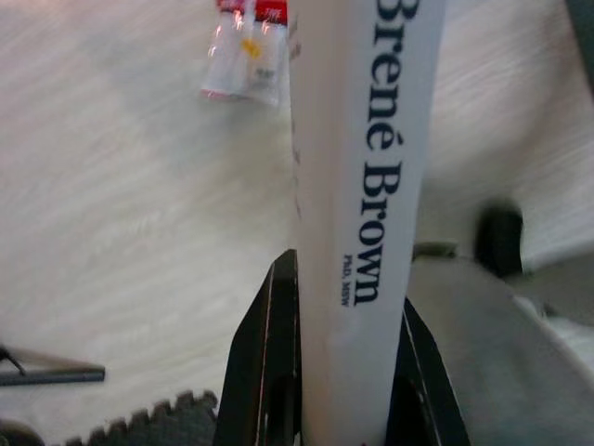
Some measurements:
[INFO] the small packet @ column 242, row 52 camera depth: 60.9 centimeters
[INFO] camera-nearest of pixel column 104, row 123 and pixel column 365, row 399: pixel column 365, row 399
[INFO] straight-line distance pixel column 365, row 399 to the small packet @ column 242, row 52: 63.5 centimeters
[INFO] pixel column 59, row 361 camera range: 74.4 centimeters
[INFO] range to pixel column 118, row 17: 63.2 centimeters
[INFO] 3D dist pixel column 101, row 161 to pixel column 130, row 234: 14.0 centimeters
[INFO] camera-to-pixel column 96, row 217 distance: 69.0 centimeters
